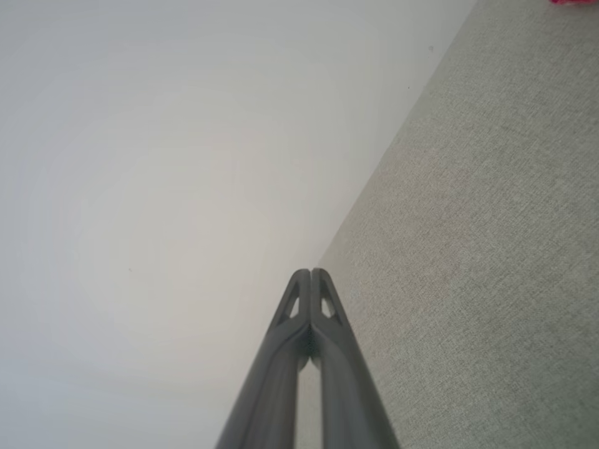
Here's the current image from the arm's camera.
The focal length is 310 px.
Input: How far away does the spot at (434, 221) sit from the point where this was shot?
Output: About 9.0 inches
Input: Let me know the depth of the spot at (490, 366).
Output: About 5.8 inches
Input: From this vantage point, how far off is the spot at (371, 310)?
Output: About 10.3 inches
